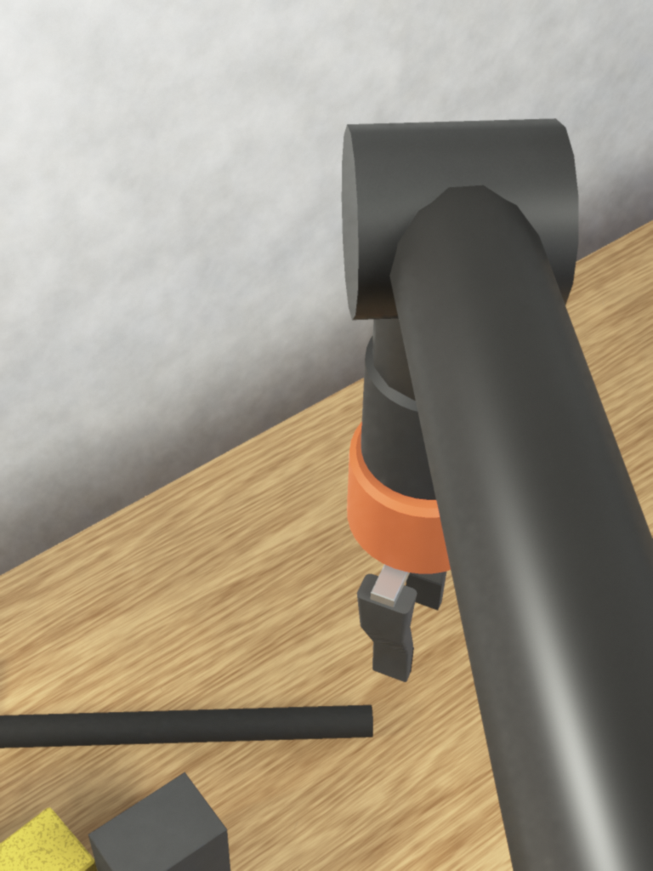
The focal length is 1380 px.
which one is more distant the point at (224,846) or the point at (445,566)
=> the point at (224,846)
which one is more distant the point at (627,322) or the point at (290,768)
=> the point at (627,322)
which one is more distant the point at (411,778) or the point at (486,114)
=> the point at (486,114)
